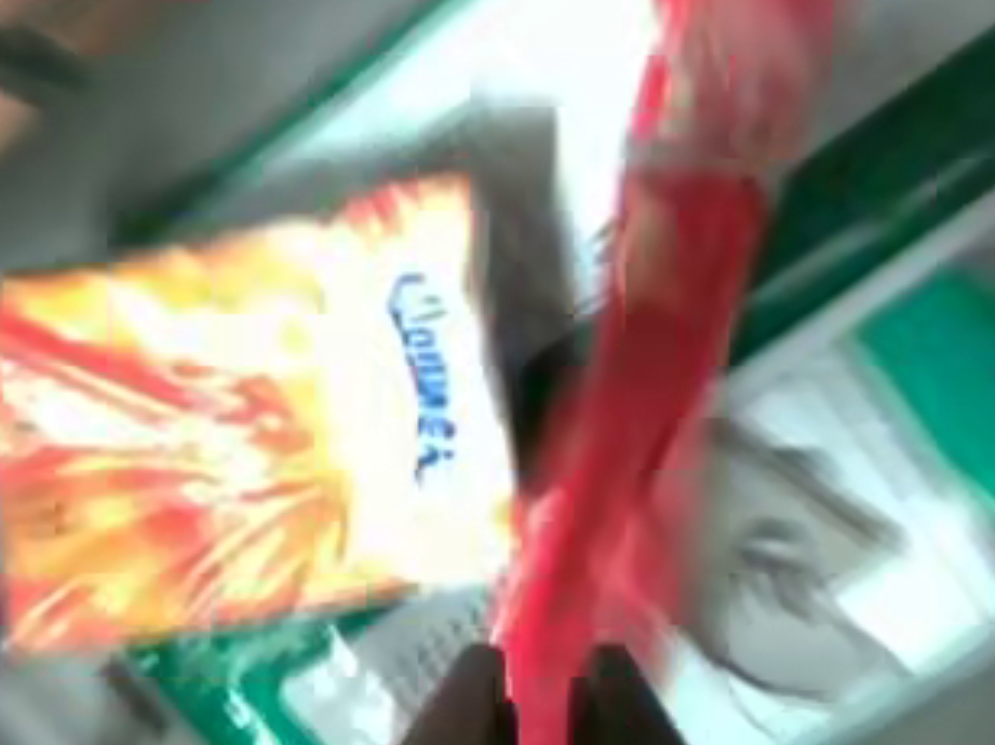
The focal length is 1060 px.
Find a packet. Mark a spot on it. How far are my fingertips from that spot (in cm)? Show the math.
Where the fingertips would meet: at (518, 699), depth: about 9.5 cm
Packet: at (238, 429), depth: about 13.7 cm
Ahead = object depth - fingertip depth = 13.7 - 9.5 = 4.2 cm
Right of the fingertips: about -3.7 cm
Down from the fingertips: about -2.0 cm
Total distance = sqrt(ahead^2 + right^2 + down^2) = sqrt(4.2^2 + (-3.7)^2 + (-2.0)^2) = 5.9 cm
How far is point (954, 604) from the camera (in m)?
0.164
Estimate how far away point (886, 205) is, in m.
0.154
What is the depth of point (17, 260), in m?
0.161
